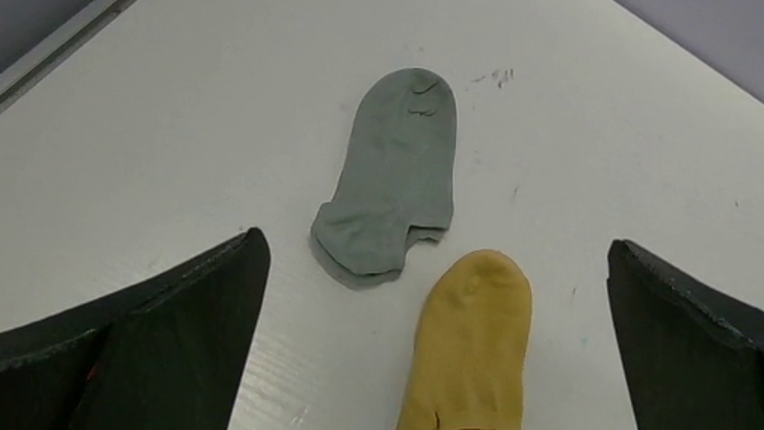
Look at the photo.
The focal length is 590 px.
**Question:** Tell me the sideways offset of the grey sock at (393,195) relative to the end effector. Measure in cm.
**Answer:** 4.1 to the left

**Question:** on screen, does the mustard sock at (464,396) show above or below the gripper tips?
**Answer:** below

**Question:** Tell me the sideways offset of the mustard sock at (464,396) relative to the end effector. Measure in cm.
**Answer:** 0.8 to the right

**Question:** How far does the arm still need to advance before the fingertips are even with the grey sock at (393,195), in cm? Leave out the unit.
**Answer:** 16.4

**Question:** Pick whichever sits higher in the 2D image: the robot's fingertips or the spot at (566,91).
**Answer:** the spot at (566,91)

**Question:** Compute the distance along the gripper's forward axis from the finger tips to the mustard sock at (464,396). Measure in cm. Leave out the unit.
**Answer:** 4.5

